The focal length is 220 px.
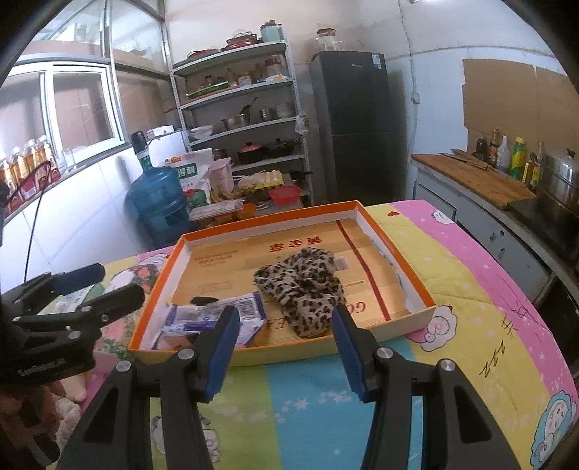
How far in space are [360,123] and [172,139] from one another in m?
1.483

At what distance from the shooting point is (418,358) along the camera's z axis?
6.12 inches

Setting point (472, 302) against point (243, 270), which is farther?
point (243, 270)

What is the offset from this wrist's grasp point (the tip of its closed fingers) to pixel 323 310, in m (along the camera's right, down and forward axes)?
(0.032, 0.016, 0.066)

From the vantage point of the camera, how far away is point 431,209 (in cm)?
35.0

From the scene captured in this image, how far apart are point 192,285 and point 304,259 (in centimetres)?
16.0

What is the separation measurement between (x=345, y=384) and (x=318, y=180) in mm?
2248

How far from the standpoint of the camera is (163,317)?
0.244 metres

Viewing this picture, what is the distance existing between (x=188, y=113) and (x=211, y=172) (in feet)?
3.372

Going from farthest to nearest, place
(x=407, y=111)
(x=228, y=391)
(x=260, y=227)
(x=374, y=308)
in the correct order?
(x=407, y=111)
(x=260, y=227)
(x=374, y=308)
(x=228, y=391)

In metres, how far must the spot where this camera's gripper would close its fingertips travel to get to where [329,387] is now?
0.086

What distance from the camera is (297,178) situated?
1943 mm

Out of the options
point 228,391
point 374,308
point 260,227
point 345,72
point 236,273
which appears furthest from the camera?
point 345,72

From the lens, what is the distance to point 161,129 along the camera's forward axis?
120.4 centimetres

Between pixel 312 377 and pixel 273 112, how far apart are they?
7.067 ft

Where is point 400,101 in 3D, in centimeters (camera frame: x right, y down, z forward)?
(101.0, -135.1, 144.6)

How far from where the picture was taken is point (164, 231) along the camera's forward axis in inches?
37.41

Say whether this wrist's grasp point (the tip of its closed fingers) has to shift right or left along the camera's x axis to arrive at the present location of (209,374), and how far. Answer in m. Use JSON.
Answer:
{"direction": "left", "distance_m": 0.029}

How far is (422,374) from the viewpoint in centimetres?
6.4

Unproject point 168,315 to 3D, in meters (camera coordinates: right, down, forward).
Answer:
(-0.140, 0.073, 0.228)

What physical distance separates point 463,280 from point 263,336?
0.794 feet

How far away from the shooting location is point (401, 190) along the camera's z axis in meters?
1.919

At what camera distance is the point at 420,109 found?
1252mm

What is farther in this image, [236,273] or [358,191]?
[358,191]

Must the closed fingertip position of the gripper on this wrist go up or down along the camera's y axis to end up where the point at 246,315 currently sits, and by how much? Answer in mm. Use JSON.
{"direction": "down", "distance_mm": 26}

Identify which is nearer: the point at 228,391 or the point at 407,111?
the point at 228,391

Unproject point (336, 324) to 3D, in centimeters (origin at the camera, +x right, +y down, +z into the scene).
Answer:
(2.5, 3.6, 10.7)
